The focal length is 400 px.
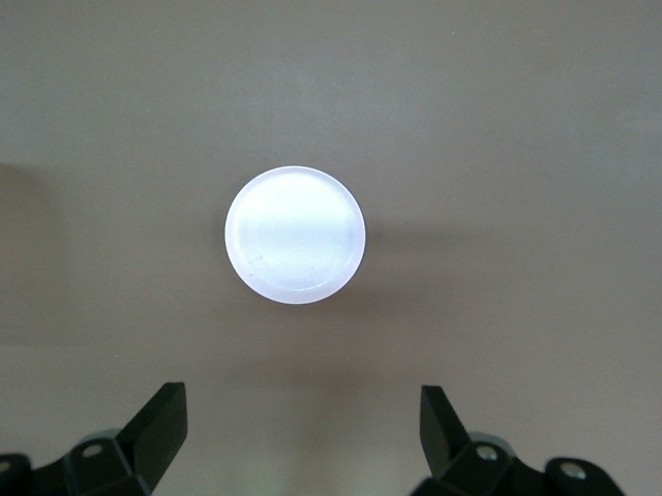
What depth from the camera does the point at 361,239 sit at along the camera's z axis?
532mm

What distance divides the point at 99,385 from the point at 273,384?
0.853 feet

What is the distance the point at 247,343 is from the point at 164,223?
0.204 meters

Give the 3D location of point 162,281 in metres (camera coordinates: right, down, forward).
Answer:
(-0.239, 0.045, 0.559)

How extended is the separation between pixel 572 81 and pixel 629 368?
425 millimetres

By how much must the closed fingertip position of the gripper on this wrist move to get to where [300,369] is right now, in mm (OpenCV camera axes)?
(-38, 117, 424)

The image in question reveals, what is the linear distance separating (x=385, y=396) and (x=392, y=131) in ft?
1.251

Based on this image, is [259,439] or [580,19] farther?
[259,439]

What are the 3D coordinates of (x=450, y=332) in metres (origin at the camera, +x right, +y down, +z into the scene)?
(0.169, 0.119, 0.577)

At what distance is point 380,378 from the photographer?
592 millimetres

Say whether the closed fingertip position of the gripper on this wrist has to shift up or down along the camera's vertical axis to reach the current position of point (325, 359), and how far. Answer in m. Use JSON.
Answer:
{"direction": "down", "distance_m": 0.100}

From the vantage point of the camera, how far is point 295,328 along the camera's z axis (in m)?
0.575

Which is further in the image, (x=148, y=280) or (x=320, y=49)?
(x=148, y=280)

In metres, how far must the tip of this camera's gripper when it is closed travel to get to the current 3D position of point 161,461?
0.058

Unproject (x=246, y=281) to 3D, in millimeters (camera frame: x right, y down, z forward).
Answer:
(-118, 43, 543)

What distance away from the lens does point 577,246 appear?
1.813 feet

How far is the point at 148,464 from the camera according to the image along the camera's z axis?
120mm

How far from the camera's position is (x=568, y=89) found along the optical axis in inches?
20.05

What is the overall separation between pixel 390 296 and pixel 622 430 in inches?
16.80

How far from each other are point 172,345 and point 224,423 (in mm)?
145

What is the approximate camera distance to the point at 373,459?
24.43 inches

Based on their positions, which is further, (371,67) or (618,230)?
(618,230)

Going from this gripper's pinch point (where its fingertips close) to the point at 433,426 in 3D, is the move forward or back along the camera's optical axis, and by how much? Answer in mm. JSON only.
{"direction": "back", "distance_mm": 34}

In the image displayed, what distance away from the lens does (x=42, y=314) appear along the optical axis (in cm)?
56.8

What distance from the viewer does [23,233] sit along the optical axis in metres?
0.543
